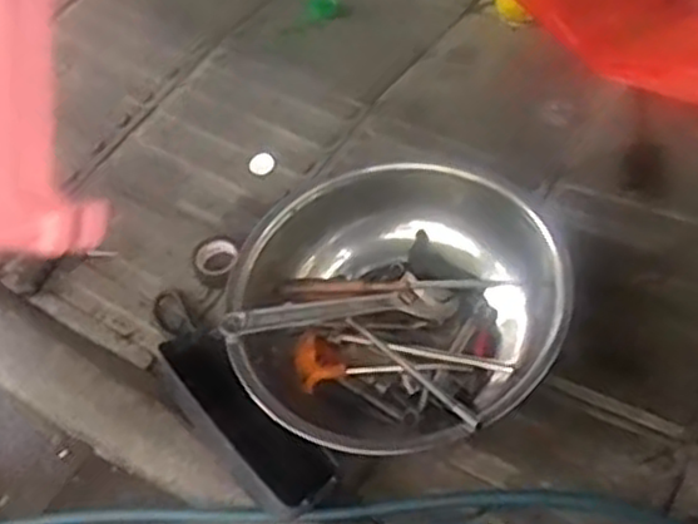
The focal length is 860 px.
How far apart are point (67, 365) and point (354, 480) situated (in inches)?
14.56

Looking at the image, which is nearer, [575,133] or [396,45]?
[575,133]

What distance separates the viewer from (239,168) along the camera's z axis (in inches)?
47.06

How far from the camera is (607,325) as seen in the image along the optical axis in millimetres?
981

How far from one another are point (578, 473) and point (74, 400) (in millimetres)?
572

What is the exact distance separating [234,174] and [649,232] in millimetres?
549

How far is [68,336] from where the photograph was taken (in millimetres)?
1073

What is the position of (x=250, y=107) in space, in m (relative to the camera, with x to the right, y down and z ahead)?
(-0.149, -0.233, 1.304)

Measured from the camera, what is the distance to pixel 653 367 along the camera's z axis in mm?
942

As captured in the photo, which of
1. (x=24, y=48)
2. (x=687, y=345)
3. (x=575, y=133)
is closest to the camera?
(x=24, y=48)

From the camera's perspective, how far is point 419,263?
106.4 centimetres

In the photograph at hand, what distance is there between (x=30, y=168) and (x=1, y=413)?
558 millimetres

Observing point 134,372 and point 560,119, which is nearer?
point 134,372

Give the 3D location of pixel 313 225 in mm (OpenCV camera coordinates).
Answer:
(-43, -45, 1058)

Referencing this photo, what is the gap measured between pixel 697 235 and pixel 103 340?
0.735 m

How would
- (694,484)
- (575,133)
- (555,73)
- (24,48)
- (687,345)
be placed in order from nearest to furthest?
1. (24,48)
2. (694,484)
3. (687,345)
4. (575,133)
5. (555,73)

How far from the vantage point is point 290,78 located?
1.339 m

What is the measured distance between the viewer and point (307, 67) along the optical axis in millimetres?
1358

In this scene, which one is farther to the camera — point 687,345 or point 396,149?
point 396,149

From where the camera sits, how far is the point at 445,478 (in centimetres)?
93.0

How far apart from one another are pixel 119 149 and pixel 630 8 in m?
0.769

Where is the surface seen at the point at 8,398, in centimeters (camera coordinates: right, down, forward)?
(-41.0, 16.3, 104.4)

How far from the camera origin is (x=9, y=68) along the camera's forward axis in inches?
21.60
